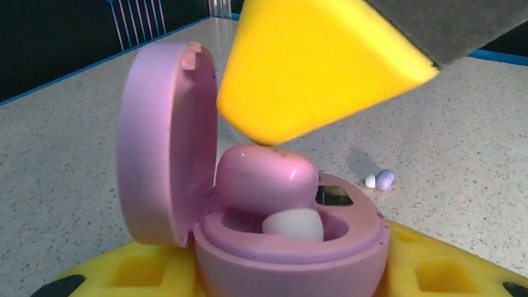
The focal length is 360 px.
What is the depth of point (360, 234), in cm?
6.3
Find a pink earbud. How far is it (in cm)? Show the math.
Pixel: (266, 177)
Opposite edges: (216, 181), (315, 199)
Span in pixels = √((315 - 216)² + (199 - 181)²) = 101 px
Actual span ≈ 1.9 cm
Distance from the camera = focal length · actual span / span in pixels = 360 · 1.9 / 101 = 6.8 cm
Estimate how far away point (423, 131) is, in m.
0.41
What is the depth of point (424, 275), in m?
0.07
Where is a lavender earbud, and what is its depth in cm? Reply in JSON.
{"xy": [383, 179], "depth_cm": 31.7}
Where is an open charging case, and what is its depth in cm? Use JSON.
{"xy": [269, 263], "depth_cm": 5.7}
